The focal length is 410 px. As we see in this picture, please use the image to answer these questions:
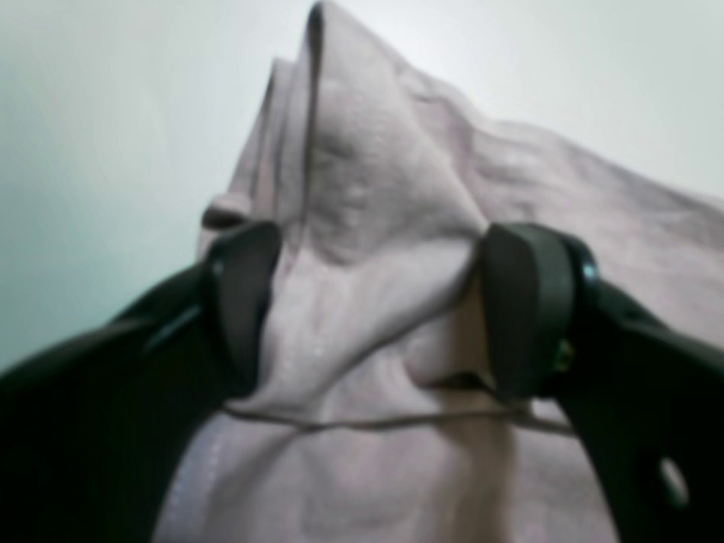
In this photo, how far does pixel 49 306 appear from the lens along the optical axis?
0.330 ft

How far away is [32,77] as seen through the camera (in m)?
0.103

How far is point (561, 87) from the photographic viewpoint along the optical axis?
0.407 ft

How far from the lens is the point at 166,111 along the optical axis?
107mm

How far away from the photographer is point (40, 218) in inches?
3.99

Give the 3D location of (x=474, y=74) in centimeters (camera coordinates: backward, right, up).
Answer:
(-12.1, 3.3, 5.8)

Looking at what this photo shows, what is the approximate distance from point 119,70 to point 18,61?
2.2 centimetres

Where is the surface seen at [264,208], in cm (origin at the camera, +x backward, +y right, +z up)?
(-10.4, -2.4, 1.6)

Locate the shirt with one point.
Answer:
(386, 172)

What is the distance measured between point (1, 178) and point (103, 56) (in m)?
0.038

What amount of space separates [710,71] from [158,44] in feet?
0.565

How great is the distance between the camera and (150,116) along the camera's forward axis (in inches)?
4.18

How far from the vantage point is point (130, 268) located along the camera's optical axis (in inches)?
4.08

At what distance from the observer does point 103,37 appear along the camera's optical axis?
10.6 cm

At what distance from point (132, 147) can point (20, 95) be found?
0.028 meters
